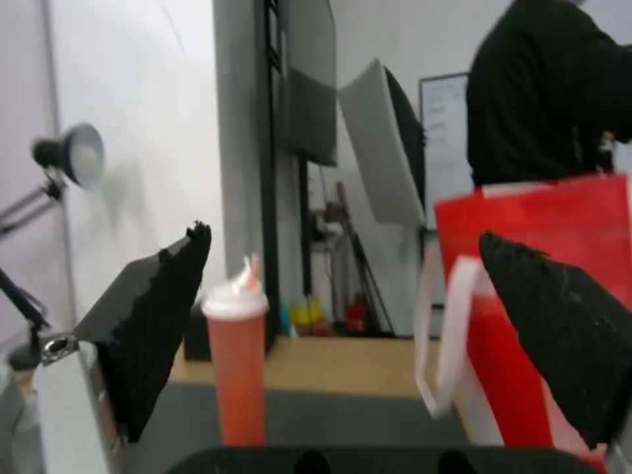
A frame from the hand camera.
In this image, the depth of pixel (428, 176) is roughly 96.8 inches.
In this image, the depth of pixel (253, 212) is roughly 42.4 inches.
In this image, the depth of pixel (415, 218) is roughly 67.4 inches.
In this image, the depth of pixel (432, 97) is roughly 93.2 inches.
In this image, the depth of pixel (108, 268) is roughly 38.6 inches.
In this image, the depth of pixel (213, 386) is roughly 26.3 inches.
